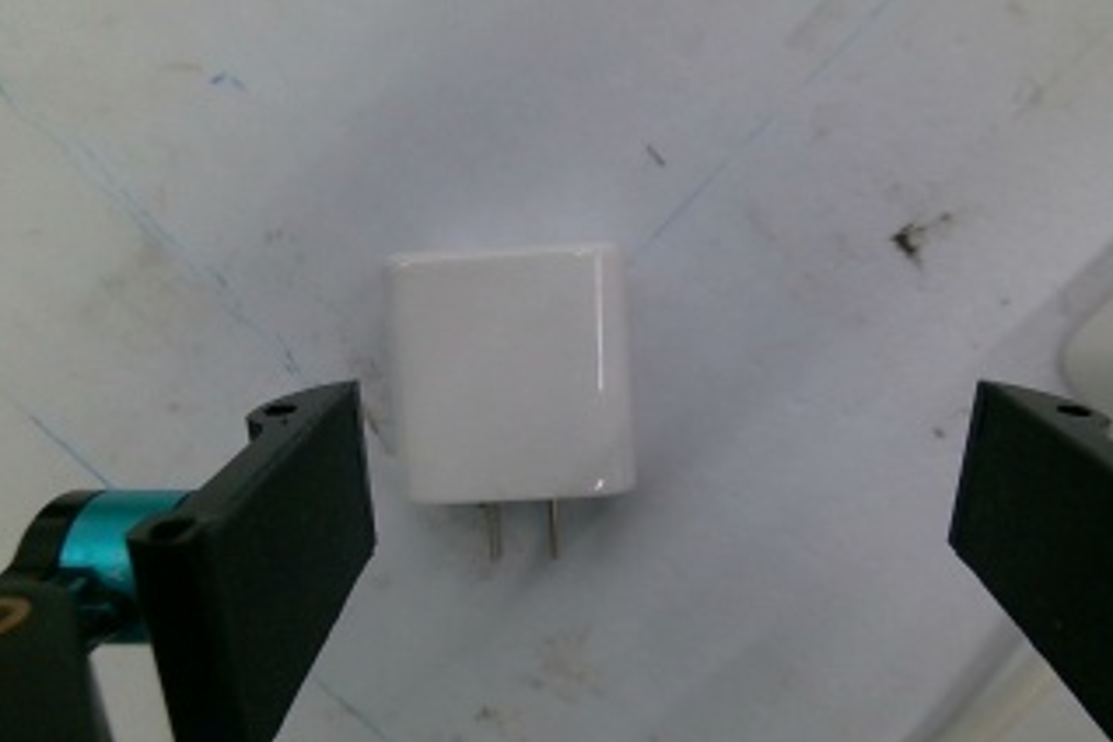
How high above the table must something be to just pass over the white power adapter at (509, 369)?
Its top is 0.025 meters up.

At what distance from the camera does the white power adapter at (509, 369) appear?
Roughly 0.146 meters from the viewpoint.

